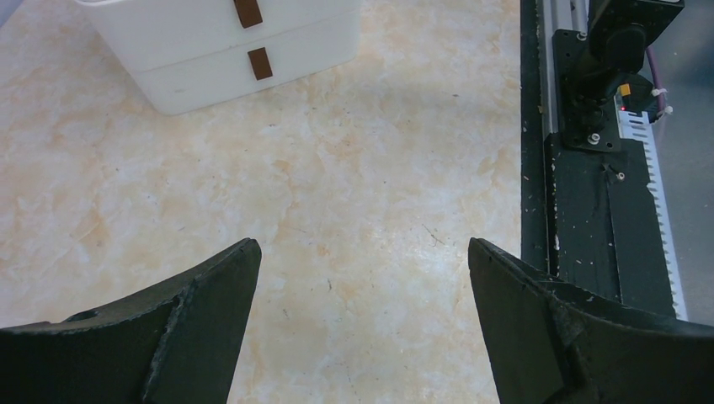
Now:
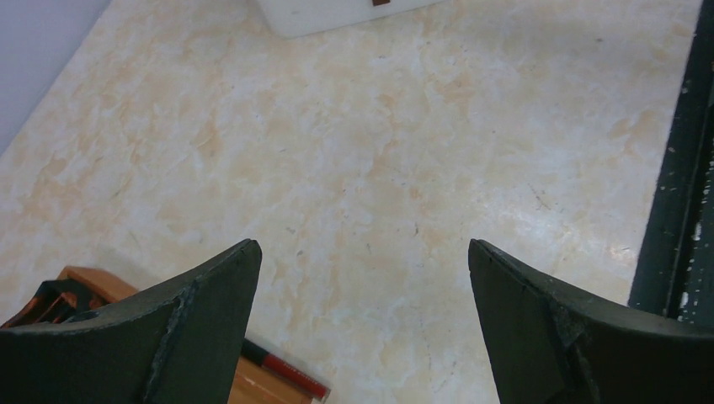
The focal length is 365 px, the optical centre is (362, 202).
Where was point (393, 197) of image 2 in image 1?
[302, 257]
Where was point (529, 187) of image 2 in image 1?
[423, 227]
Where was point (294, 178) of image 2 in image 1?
[197, 256]
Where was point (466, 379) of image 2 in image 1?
out of view
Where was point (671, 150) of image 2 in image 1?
[525, 178]
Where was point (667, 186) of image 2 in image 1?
[529, 208]
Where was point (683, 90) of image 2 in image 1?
[523, 129]
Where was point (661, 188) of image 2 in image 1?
[525, 210]
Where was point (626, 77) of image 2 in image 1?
[482, 123]
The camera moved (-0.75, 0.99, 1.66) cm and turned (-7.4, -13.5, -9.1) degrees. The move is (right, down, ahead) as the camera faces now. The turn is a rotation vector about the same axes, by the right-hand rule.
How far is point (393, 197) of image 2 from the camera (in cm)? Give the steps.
In image 1: (302, 257)
Lens distortion: small
With the camera's turn undone = (302, 257) rotated by (7.4, 13.5, 9.1) degrees = (384, 206)
Shift in x = 384 − 393 = -9 px, too small to triangulate
Depth ≈ 36.8 cm
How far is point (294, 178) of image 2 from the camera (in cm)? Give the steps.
In image 1: (197, 256)
Lens distortion: small
With the camera's turn undone = (197, 256) rotated by (7.4, 13.5, 9.1) degrees = (290, 188)
Shift in y = 188 − 178 = 10 px
Pixels from centre = 188 − 202 = -14 px
Depth = (focal length × move down − pixels from centre × move ahead) / shift = (365 × 0.99 − (-14) × 1.66) / 10 = (361.35 − (-23.24)) / 10 = 384.59 / 10 = 38.5 cm
